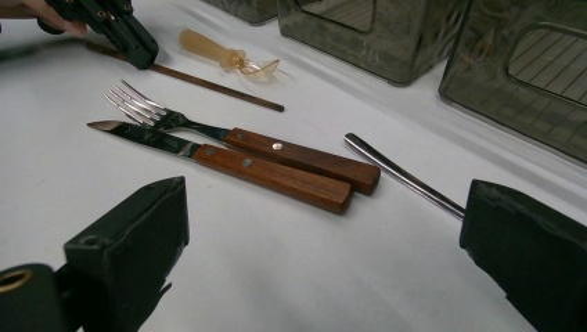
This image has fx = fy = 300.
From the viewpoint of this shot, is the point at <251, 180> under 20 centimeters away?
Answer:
yes
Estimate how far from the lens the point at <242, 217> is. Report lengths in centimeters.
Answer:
16.1 centimeters
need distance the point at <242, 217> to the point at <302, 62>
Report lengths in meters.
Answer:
0.158 meters
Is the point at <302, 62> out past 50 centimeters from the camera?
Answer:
no
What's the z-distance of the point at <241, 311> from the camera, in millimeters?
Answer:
129 millimeters
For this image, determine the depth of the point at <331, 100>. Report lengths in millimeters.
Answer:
222 millimeters
